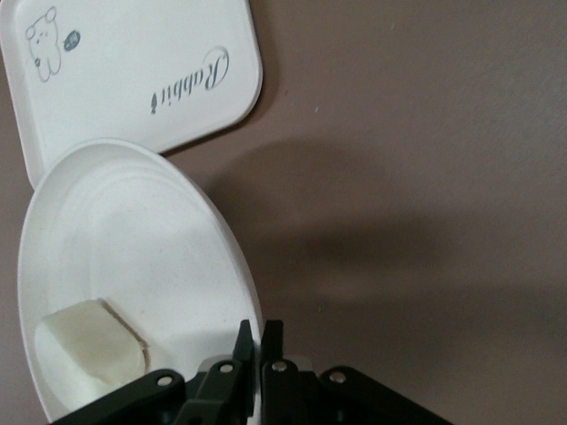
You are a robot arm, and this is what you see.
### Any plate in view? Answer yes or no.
yes

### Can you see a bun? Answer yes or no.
yes

